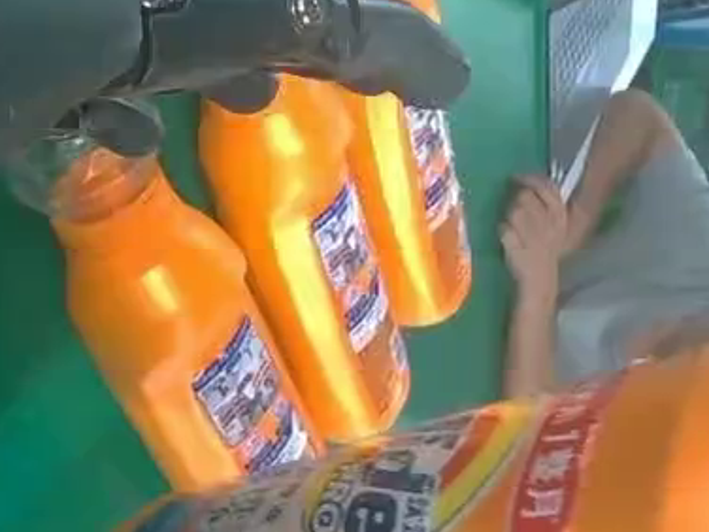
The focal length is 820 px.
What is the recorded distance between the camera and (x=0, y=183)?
0.29 metres

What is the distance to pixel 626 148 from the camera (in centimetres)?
107.9

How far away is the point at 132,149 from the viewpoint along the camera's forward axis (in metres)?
0.29

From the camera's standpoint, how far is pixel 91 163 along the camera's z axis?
284 millimetres

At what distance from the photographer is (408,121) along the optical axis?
1.516 ft

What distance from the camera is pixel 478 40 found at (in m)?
0.68

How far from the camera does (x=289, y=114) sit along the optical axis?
36.4 centimetres

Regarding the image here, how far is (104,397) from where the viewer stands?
348mm

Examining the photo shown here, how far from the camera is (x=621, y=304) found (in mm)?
988
